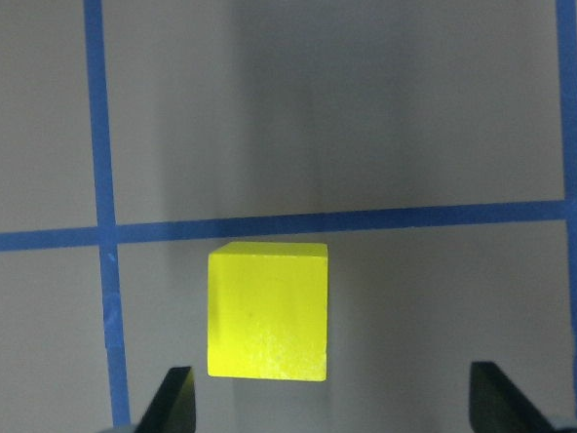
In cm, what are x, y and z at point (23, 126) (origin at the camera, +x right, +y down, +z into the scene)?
(-14.1, -4.8, 24.2)

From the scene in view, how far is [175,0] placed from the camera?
0.767 feet

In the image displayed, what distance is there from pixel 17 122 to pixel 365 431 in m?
0.24

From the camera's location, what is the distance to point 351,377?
23.3 cm

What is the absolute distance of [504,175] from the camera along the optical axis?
8.82 inches

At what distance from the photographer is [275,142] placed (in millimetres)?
232

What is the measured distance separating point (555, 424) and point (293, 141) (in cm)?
19.4

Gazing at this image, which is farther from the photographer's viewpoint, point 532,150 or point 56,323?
point 56,323

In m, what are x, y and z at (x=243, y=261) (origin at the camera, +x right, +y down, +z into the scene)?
(-0.019, 0.019, 0.185)

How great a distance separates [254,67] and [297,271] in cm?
11.2

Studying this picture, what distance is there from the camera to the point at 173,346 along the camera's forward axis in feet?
0.79

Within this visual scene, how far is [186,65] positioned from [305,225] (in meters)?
0.10

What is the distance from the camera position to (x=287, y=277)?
0.18 meters

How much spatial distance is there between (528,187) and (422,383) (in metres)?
0.11

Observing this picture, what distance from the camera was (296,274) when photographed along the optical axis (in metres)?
0.18

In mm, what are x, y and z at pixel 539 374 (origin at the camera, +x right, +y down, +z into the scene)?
(126, 80, 226)

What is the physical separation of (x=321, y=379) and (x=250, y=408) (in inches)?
2.84

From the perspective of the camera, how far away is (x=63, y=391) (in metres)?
0.24

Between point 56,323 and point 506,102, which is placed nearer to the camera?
point 506,102

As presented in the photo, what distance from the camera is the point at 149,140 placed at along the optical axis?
0.24 metres
